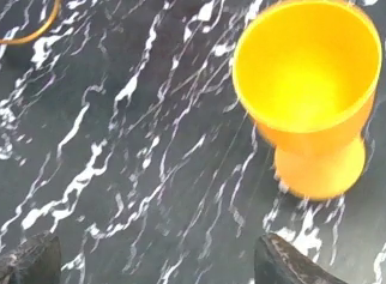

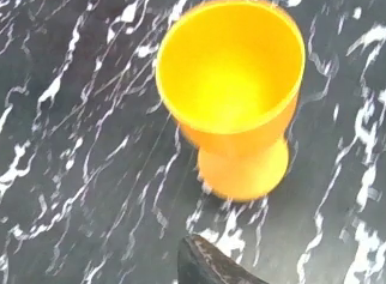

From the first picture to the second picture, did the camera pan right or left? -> Right
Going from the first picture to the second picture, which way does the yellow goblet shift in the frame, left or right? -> Left
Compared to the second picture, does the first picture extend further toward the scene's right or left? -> Left
